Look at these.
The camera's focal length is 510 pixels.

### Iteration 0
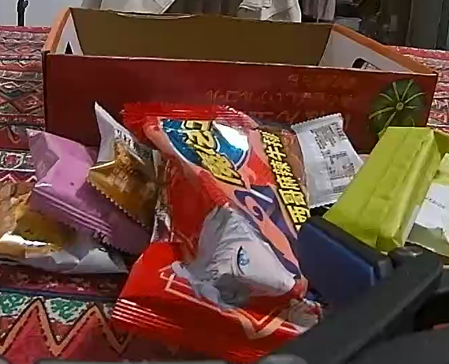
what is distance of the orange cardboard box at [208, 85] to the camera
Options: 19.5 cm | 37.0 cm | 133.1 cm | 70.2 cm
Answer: 37.0 cm
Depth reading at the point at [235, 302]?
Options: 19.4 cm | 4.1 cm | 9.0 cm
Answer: 19.4 cm
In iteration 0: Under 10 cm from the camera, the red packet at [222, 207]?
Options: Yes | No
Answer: No
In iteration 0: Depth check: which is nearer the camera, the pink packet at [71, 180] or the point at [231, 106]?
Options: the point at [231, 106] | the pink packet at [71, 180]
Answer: the pink packet at [71, 180]

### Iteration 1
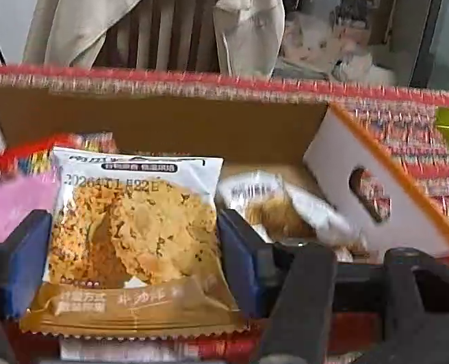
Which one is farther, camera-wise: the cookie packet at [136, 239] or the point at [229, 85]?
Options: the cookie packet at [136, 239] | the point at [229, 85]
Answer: the point at [229, 85]

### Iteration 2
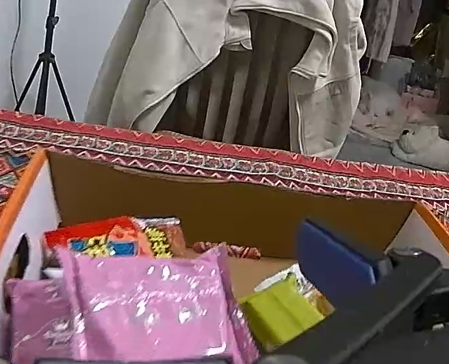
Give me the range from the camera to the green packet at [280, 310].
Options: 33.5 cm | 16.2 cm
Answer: 33.5 cm
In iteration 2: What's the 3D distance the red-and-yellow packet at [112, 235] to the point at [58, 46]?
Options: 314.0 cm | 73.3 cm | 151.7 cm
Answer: 151.7 cm
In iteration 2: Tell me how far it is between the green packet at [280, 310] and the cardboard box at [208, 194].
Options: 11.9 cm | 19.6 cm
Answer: 11.9 cm
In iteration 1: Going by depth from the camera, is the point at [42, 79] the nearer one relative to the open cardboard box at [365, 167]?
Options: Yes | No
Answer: No
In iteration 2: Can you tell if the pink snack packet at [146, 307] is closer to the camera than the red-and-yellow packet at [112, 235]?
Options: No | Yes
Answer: Yes
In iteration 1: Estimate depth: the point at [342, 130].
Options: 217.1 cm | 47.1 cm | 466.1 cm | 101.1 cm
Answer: 47.1 cm
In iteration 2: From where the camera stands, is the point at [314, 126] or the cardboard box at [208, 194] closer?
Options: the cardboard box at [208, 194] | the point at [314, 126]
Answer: the cardboard box at [208, 194]
